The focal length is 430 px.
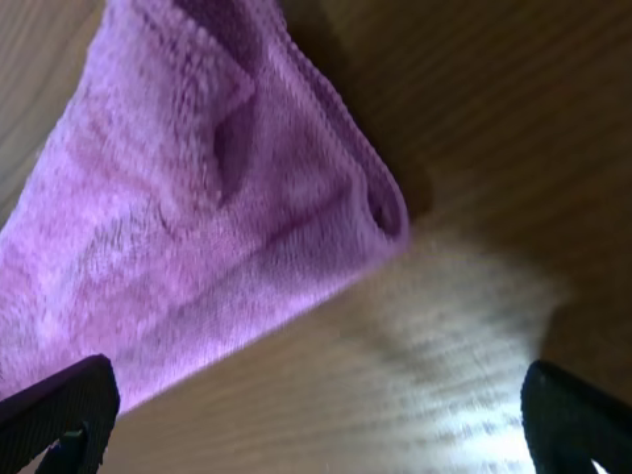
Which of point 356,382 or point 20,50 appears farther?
point 20,50

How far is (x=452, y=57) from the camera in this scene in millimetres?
101

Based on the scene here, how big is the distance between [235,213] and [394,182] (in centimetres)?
4.9

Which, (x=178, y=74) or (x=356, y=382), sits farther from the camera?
(x=356, y=382)

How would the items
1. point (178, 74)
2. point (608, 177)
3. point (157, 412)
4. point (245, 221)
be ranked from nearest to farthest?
1. point (608, 177)
2. point (178, 74)
3. point (245, 221)
4. point (157, 412)

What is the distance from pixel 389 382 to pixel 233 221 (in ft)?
0.22

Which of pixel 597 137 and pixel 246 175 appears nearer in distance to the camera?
pixel 597 137

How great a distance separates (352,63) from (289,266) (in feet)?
0.19

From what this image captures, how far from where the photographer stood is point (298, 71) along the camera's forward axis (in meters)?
0.11

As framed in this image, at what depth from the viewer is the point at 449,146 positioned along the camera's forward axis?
0.10 meters

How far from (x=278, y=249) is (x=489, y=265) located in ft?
0.19

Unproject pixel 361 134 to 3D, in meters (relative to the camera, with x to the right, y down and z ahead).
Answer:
(0.012, -0.026, 0.110)

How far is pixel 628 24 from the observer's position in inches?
3.26

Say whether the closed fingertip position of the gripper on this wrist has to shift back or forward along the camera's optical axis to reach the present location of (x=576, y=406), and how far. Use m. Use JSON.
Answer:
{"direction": "back", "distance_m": 0.019}

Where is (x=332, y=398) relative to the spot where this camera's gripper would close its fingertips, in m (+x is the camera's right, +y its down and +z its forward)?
(0.006, 0.017, 0.041)

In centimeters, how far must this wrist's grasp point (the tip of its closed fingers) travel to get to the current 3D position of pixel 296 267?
3.8

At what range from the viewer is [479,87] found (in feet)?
0.32

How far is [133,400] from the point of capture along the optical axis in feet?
0.60

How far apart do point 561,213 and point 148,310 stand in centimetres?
14.2

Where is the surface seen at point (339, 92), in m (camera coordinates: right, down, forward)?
(0.006, -0.040, 0.118)

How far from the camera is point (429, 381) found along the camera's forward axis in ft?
0.38

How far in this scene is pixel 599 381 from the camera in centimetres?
9.5

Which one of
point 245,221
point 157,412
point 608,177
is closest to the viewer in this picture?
point 608,177

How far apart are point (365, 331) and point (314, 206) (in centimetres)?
4.0

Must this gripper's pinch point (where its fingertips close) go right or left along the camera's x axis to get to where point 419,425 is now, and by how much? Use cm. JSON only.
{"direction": "right", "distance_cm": 3.0}

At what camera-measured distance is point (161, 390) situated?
18.4 centimetres

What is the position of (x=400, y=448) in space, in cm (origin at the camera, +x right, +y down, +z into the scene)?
(2.5, 6.2, 12.5)
